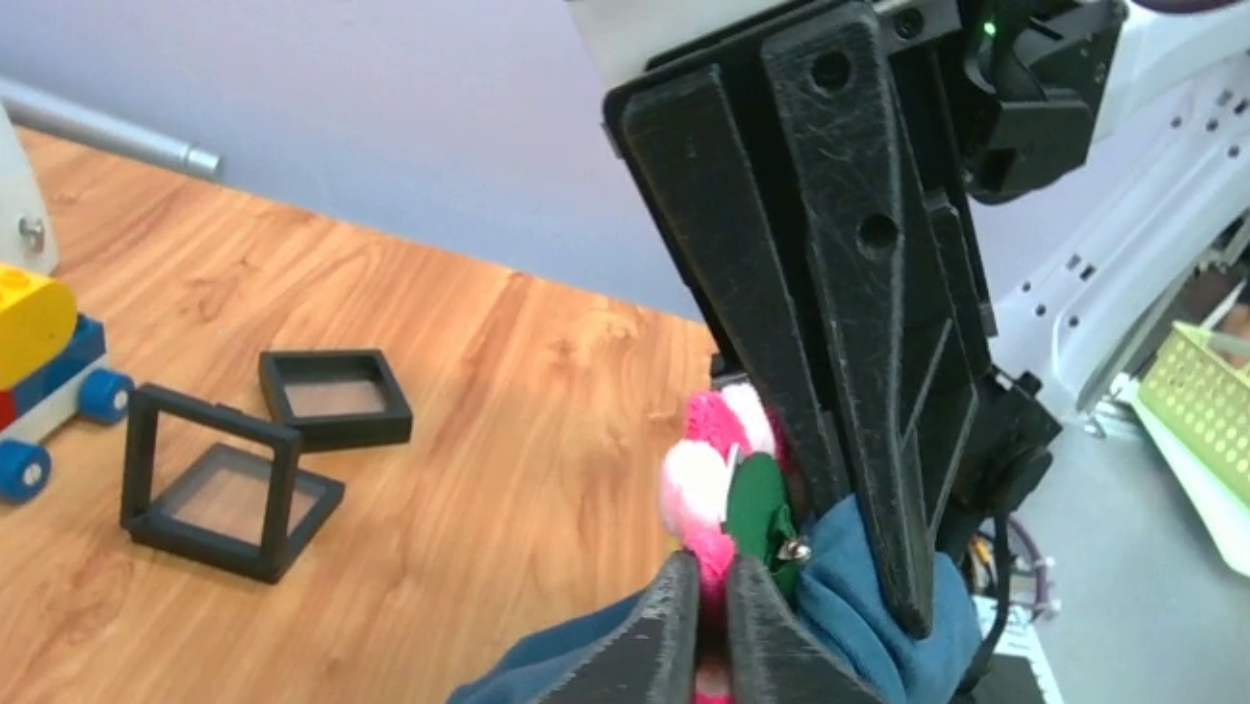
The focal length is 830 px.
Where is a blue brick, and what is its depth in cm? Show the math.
Position in the image: (87, 345)
Endpoints: (21, 414), (101, 324)
Size in pixels = √((101 - 21)² + (414 - 324)²) = 120 px
True size ≈ 5.8 cm
Depth = focal length · true size / size in pixels = 830 · 5.8 / 120 = 40.1 cm
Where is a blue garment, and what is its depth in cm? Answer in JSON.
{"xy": [908, 668], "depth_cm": 17.0}
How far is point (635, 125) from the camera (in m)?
0.17
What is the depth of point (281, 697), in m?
0.35
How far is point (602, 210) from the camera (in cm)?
71.9
